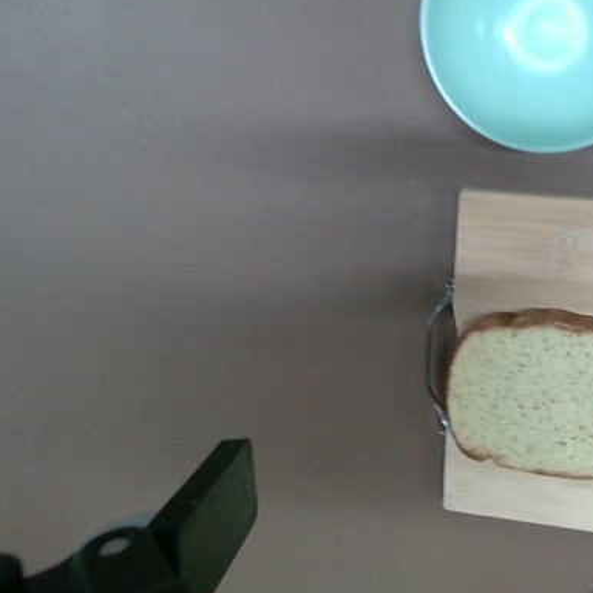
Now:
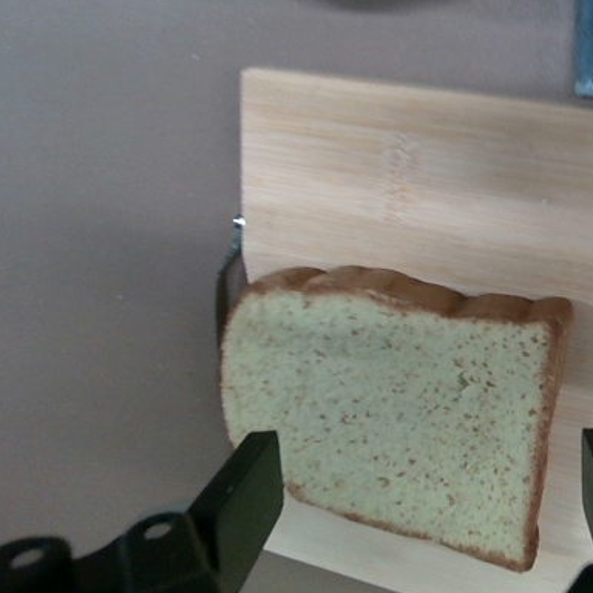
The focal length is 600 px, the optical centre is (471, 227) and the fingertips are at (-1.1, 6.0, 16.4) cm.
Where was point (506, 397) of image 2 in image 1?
out of view
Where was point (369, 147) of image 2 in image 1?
[546, 235]
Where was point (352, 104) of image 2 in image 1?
[535, 210]
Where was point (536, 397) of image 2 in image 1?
out of view
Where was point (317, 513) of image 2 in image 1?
[510, 475]
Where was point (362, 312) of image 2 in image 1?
[551, 336]
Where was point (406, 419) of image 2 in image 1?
[578, 400]
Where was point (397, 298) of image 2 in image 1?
[575, 326]
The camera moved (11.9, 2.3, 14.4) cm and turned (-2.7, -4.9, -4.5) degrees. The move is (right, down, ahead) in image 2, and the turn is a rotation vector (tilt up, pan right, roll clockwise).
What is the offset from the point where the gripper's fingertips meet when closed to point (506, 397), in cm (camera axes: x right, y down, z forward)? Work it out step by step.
In image 1: out of view, so can't triangulate
Depth by eye: about 22.7 cm
Right of the camera = (x - centre x) * depth / focal length = (506 - 471) * 22.7 / 600 = 1.3 cm
Down from the camera = (y - centre y) * depth / focal length = (397 - 227) * 22.7 / 600 = 6.4 cm
Offset = (right, down, depth) - fingertips = (1.3, 6.4, 22.7) - (-1.1, 6.0, 16.4) = (2.4, 0.4, 6.3) cm
Is that point where the fingertips would close? no
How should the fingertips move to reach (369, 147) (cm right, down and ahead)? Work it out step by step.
In image 1: (546, 235)
Lens distortion: small
Corrected for the turn = (546, 235) rotated by (2.7, 4.9, 4.5) degrees = (599, 215)
Parallax in x = 599 - 369 = 230 px
Pixels from centre = 599 - 471 = 128 px
Depth = (focal length * move right - pixels from centre * move ahead) / parallax = (600 * 11.9 - 128 * 14.4) / 230 = (7140 - 1843.2) / 230 = 5296.8 / 230 = 23.0 cm
Right of the camera = (x - centre x) * depth / focal length = (369 - 471) * 23.0 / 600 = -3.9 cm
Down from the camera = (y - centre y) * depth / focal length = (147 - 227) * 23.0 / 600 = -3.1 cm
Offset = (right, down, depth) - fingertips = (-3.9, -3.1, 23.0) - (-1.1, 6.0, 16.4) = (-2.8, -9.1, 6.6) cm
Is that point where the fingertips would close? no
